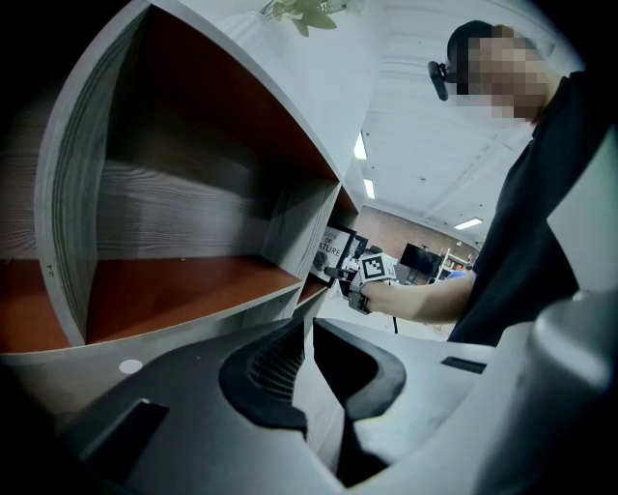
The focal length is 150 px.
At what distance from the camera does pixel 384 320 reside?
242.3 centimetres

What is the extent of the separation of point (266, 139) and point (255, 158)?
0.236ft

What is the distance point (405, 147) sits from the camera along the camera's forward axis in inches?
73.94

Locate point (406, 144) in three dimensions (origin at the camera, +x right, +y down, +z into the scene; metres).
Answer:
(1.556, -1.659, 1.807)

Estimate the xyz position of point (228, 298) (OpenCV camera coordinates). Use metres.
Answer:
(-0.096, 0.061, 0.156)

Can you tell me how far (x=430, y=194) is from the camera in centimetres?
282.2

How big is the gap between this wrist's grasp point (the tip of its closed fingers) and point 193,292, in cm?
14.3

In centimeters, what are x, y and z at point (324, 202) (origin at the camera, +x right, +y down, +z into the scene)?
(2.9, -8.4, 26.5)

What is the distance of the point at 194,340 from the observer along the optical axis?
0.238 m

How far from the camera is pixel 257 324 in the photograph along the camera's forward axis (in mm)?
343

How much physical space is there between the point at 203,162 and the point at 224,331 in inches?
14.69

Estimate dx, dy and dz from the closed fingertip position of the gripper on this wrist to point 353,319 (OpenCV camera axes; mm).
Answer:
(727, 1136, 2101)

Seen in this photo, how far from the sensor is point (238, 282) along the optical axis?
0.195 meters

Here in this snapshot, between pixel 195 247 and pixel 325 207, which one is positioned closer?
pixel 195 247

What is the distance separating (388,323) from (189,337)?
301.2 centimetres

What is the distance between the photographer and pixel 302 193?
11.25 inches

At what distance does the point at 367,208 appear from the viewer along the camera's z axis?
459.8 cm

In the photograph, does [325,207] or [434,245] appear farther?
[434,245]

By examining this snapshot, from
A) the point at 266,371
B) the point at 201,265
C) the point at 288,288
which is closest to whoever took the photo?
the point at 266,371

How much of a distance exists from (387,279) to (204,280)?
0.386m

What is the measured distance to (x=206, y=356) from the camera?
0.052 metres

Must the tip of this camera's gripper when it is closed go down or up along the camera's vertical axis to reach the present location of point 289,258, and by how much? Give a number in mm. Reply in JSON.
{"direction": "up", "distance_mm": 30}

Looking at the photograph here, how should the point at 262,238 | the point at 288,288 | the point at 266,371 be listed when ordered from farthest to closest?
1. the point at 262,238
2. the point at 288,288
3. the point at 266,371

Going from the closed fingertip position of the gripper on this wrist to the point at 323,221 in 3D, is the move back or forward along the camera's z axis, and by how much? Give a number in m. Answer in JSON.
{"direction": "forward", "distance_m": 0.158}

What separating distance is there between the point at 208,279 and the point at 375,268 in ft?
1.137

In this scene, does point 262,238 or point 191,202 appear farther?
point 262,238

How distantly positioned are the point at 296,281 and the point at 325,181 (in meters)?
0.199
